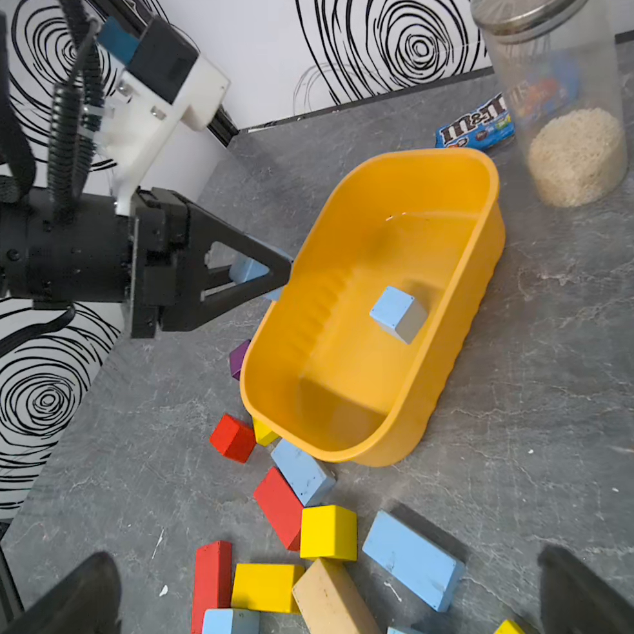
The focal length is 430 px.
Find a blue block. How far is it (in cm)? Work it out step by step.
Position in the image: (407, 555)
Opposite edges: (369, 533), (454, 590)
Size in the image = √((454 - 369)² + (590 - 533)²) = 102 px
Real size ≈ 6.1 cm
Distance from the camera = focal length × real size / size in the image = 430 × 6.1 / 102 = 25.7 cm
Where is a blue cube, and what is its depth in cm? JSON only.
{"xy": [231, 625], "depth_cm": 30.7}
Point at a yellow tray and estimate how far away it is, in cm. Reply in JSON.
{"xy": [342, 388], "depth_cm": 37.9}
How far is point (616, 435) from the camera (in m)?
0.252
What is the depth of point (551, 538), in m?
0.248
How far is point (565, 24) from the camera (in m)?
0.229
